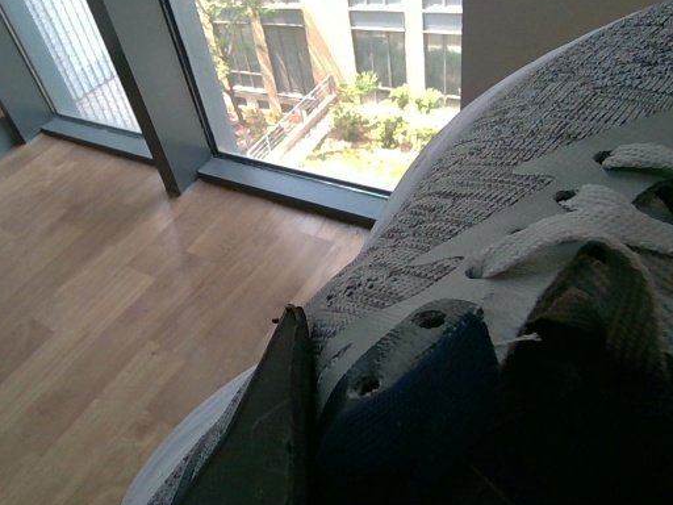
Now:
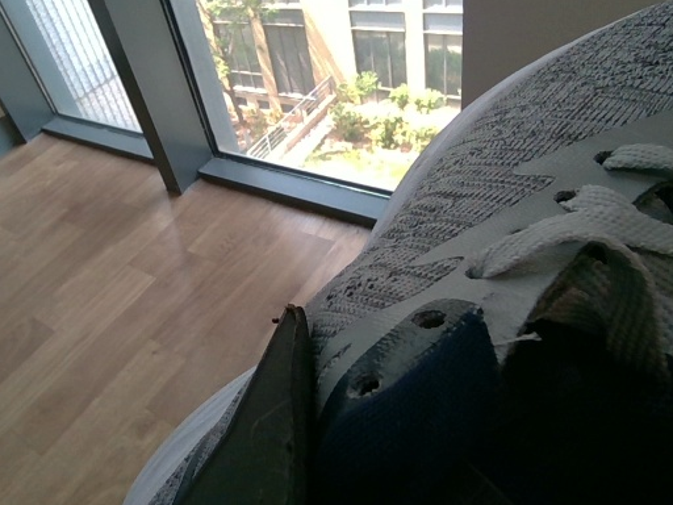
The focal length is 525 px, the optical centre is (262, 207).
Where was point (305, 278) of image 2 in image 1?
[305, 278]
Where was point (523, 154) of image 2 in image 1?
[523, 154]
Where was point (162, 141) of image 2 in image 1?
[161, 141]
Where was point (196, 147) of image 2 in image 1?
[195, 148]
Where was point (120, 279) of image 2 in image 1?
[119, 280]
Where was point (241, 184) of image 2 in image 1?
[240, 185]
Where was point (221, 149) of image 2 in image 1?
[220, 149]
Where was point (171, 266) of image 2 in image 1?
[170, 266]
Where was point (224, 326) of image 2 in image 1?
[223, 327]
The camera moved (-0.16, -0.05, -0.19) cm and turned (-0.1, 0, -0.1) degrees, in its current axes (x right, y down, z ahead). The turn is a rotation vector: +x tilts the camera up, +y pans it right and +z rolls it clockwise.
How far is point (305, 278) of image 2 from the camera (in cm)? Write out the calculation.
Same point in image 1: (305, 278)
Lens distortion: small
With the camera's turn undone = (305, 278) rotated by (0.1, 0, 0.1) degrees = (305, 277)
Shift in y = 277 - 278 = -1 px, too small to triangulate
Depth by eye: about 113.1 cm
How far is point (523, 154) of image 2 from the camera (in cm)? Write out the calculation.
Same point in image 1: (523, 154)
Lens distortion: small
With the camera's turn undone = (523, 154) rotated by (0.1, 0, 0.1) degrees = (523, 154)
Shift in x = 523 - 523 = 0 px, too small to triangulate
Depth by eye: about 12.0 cm
